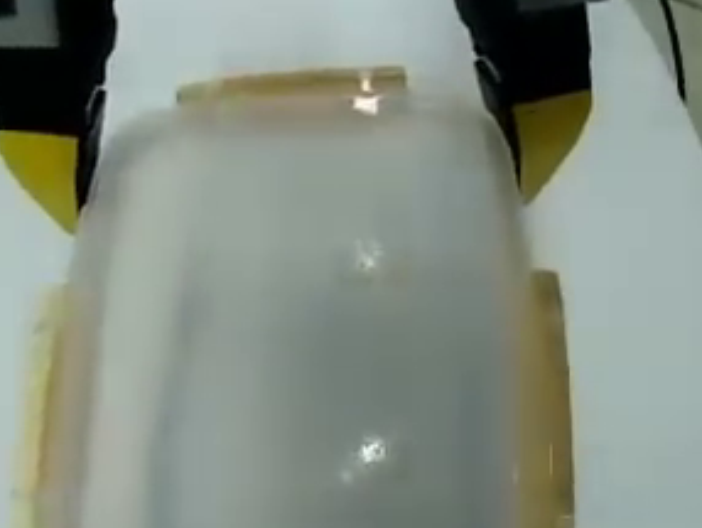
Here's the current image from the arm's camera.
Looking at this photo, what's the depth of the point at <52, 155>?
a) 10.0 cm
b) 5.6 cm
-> a
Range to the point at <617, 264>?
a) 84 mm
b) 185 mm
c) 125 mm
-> b
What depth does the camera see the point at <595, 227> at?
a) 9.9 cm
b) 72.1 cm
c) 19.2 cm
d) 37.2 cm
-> c
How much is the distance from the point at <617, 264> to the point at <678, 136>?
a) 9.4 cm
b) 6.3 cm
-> a
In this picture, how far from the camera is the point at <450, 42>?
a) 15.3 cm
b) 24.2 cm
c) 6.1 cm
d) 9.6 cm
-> b
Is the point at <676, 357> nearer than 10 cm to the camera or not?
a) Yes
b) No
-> b
